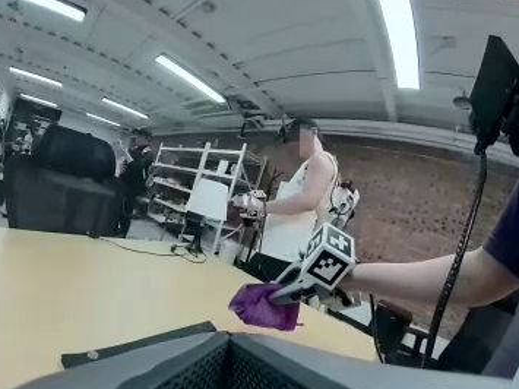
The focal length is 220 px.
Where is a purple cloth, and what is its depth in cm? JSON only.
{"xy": [250, 303], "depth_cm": 46.6}
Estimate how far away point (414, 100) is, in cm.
200.0
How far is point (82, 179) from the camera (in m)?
0.815
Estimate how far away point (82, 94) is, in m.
4.246
